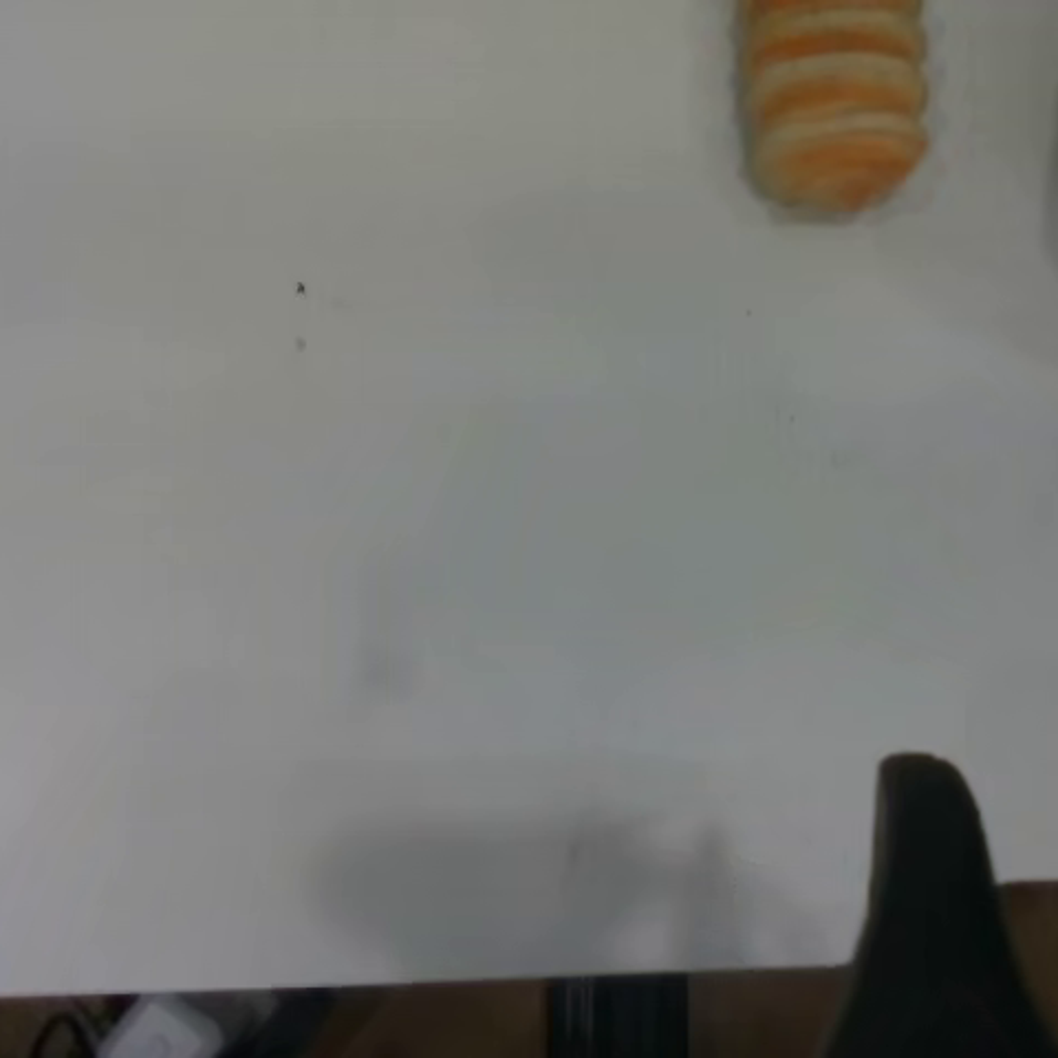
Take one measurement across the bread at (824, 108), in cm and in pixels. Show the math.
True size ≈ 6.6 cm
Edge pixels: (739, 108), (926, 108)
Apparent size = 926 − 739 = 187 px
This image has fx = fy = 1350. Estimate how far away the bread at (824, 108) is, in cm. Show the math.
Depth = focal length × true size / apparent size = 1350 × 6.6 / 187 = 47.6 cm
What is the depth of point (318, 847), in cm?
43.1
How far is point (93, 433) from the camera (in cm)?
45.0
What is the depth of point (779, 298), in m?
0.481
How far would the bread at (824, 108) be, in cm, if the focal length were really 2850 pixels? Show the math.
Depth = focal length × true size / apparent size = 2850 × 6.6 / 187 = 100.6 cm
